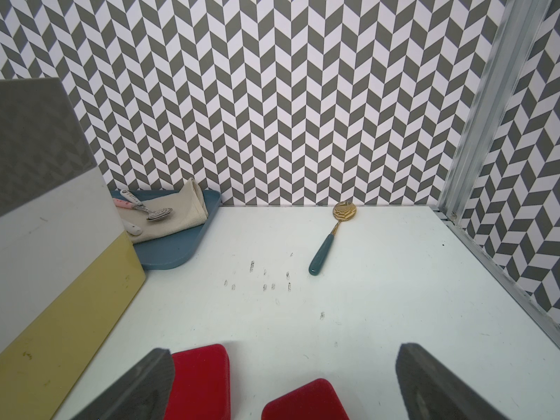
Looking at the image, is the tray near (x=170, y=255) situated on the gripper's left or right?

Easy: left.

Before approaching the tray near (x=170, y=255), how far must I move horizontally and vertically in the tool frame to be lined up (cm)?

Aligning the claw with the tray near (x=170, y=255) in the gripper's own frame takes 14.8 cm left and 11.2 cm down.

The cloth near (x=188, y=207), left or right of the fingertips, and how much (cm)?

About 14.9 cm left, I think.

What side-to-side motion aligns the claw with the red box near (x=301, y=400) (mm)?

About 23 mm right.

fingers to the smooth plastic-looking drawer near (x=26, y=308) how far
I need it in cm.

18.5 cm away.

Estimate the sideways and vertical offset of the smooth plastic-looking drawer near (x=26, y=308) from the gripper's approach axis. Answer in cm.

The gripper should go 17.2 cm left and 3.7 cm down.

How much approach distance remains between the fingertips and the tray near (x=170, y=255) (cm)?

Close to 22.5 cm.

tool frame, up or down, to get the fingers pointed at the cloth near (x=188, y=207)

In the tool frame, pointing straight at the cloth near (x=188, y=207) requires the gripper to move down.

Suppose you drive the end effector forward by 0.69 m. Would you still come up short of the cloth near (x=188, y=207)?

no

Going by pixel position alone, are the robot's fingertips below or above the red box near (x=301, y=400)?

In the image, the robot's fingertips are above the red box near (x=301, y=400).

